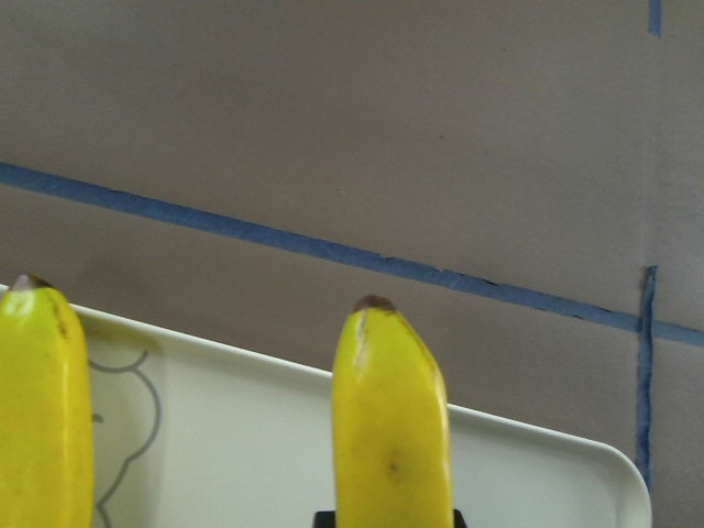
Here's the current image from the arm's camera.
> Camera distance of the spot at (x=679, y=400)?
0.30 m.
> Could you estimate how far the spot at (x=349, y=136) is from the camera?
0.28 m.
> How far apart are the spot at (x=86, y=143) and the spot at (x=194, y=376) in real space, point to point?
0.12 m.
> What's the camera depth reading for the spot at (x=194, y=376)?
0.24 m.
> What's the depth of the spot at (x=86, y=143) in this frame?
0.25 m.
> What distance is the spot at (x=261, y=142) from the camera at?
0.27 m.
